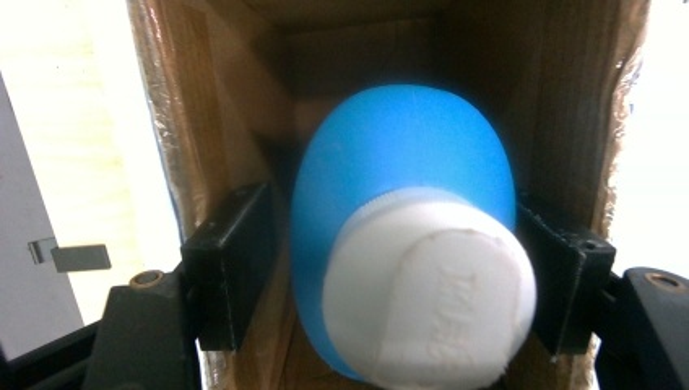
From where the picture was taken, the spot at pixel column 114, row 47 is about 9 in away.
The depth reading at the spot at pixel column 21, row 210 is 11 in.
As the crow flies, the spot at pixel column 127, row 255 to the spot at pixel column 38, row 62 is 6 in.
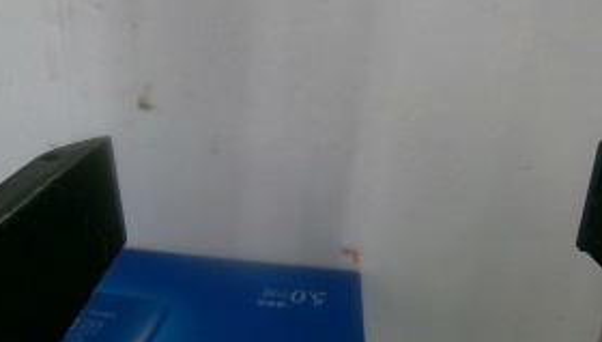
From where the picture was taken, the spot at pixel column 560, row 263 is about 10 in away.
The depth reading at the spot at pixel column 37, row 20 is 9 in.
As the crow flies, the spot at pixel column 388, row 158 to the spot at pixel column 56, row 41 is 7 in.
